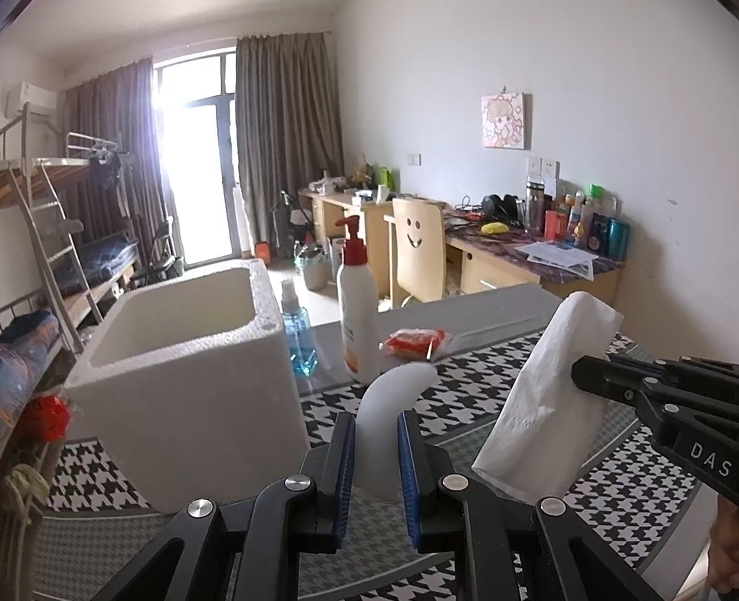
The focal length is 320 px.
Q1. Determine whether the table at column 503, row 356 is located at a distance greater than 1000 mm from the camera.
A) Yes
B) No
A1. B) No

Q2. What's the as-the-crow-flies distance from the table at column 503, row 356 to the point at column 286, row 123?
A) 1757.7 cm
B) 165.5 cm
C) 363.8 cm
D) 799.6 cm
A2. C) 363.8 cm

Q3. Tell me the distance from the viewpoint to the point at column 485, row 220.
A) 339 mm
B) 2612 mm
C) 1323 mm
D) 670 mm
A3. C) 1323 mm

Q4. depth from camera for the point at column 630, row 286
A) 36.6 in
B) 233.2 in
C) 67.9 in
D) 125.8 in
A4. A) 36.6 in

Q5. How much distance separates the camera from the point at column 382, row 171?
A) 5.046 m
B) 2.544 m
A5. B) 2.544 m

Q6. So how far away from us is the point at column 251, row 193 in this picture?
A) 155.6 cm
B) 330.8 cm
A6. B) 330.8 cm

